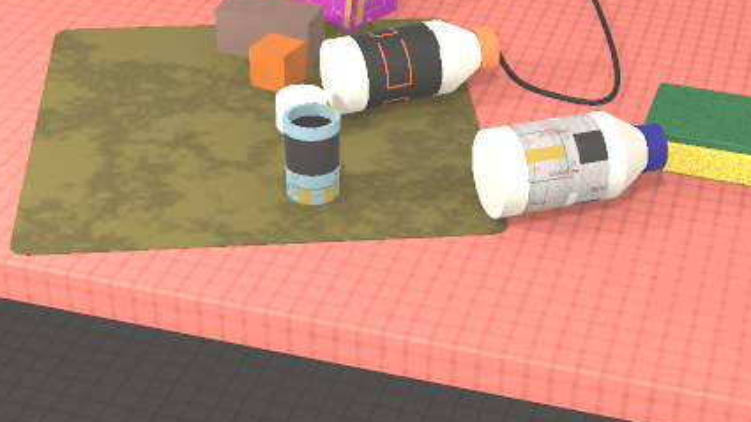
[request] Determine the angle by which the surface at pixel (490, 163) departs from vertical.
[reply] 0°
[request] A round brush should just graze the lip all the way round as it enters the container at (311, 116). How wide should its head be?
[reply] 0.029 m
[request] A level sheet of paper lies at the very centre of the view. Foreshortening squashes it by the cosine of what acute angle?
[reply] 57°
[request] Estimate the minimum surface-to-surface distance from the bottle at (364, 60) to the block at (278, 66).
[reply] 0.022 m
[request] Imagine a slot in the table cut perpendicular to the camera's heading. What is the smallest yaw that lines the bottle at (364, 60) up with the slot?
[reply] 23°
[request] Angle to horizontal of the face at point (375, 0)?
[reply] 81°
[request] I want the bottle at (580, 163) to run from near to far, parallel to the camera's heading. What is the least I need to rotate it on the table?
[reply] 72°
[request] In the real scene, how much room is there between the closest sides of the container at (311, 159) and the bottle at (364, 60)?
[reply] 0.067 m
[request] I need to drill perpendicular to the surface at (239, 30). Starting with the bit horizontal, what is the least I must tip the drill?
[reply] 0°
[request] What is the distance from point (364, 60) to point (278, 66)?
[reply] 0.074 m
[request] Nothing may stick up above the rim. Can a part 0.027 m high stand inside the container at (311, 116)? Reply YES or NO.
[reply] YES
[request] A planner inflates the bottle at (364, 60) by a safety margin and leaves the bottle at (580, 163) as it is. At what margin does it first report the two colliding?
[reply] 0.104 m
